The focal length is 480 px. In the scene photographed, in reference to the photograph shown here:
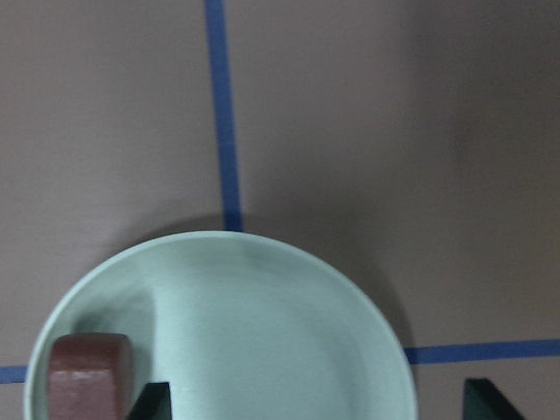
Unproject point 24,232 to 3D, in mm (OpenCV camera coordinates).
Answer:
(-138, 12, 257)

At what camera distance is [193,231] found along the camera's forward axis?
256 millimetres

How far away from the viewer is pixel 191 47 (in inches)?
9.68

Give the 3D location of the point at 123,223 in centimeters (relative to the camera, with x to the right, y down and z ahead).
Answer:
(-8.4, 0.7, 25.6)

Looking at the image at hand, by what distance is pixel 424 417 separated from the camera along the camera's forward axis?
0.884 ft

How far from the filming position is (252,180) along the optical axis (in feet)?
0.833

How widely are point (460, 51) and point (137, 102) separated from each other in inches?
6.64

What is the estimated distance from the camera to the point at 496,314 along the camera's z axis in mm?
262

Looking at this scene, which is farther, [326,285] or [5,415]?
[5,415]

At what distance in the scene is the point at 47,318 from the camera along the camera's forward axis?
262 millimetres

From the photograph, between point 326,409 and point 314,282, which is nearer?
point 314,282

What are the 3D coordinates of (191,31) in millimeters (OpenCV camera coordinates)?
(-45, -91, 245)

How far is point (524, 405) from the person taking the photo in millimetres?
268

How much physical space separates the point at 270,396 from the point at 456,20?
8.77 inches

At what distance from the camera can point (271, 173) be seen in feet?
0.832

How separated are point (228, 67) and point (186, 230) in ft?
0.290

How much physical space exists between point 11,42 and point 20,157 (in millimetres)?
59

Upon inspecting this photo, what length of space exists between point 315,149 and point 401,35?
2.84 inches

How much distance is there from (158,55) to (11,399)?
209 millimetres

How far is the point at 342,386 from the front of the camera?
0.259m
